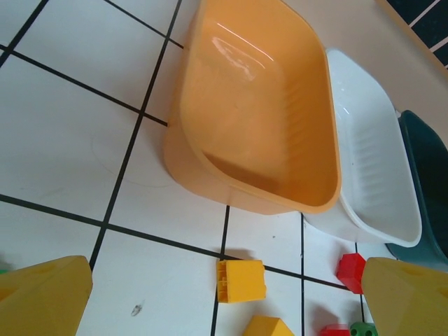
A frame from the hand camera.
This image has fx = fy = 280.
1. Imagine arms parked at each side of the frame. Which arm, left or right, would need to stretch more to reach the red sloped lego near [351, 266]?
left
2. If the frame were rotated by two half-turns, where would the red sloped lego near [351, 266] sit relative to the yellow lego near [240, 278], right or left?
right
